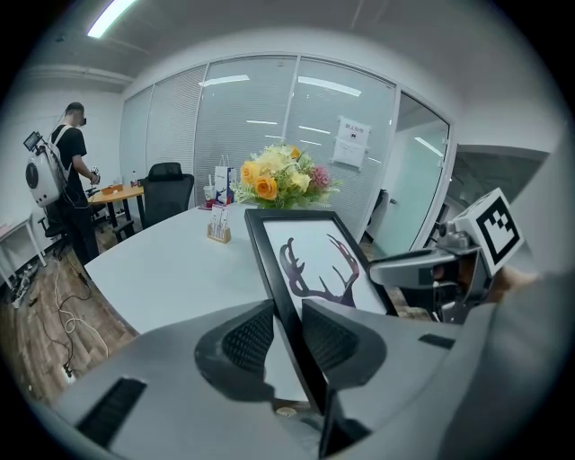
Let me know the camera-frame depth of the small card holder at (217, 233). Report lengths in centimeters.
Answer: 52.9 centimeters.
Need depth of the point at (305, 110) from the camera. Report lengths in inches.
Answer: It's about 42.1 inches away.
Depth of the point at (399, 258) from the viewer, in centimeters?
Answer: It's 16.8 centimeters away.
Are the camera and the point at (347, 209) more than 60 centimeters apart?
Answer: yes
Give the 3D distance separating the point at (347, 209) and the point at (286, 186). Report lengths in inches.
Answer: I get 53.3 inches.
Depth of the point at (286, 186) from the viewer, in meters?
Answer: Around 0.275 meters.
